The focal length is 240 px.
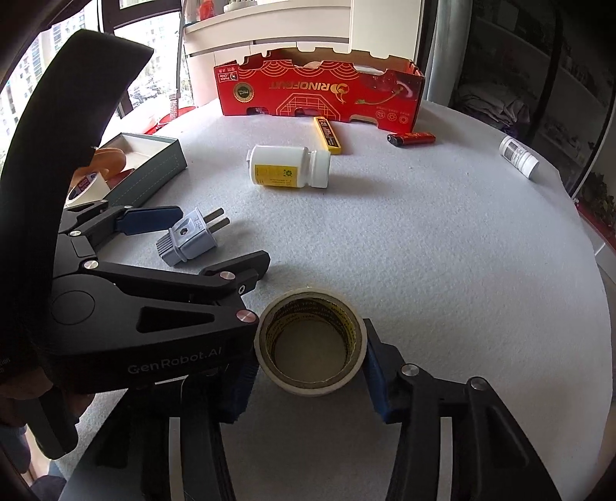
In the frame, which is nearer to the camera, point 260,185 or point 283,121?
point 260,185

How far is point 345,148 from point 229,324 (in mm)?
227

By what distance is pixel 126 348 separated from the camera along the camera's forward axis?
0.047m

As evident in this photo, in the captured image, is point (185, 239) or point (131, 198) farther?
point (131, 198)

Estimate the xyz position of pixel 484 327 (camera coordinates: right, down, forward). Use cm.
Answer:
(11.6, 4.2, 12.3)

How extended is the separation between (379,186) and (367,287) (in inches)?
4.06

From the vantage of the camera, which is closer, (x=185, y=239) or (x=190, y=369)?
(x=190, y=369)

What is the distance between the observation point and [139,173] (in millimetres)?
170

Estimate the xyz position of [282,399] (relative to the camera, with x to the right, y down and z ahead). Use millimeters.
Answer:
(-14, 68, 106)

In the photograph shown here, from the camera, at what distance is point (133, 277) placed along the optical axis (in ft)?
0.250

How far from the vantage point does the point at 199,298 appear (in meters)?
0.089

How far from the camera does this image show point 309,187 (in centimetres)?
19.6

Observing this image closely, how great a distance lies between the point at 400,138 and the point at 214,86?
1516 millimetres

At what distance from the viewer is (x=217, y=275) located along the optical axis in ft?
0.327

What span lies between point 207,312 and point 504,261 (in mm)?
215

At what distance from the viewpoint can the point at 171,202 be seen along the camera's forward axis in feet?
0.622

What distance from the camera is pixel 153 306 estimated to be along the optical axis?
2.62 inches

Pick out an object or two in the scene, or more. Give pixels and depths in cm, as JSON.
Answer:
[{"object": "cream tape roll", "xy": [308, 305], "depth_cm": 11.3}, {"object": "plug", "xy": [189, 239], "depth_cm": 14.3}]
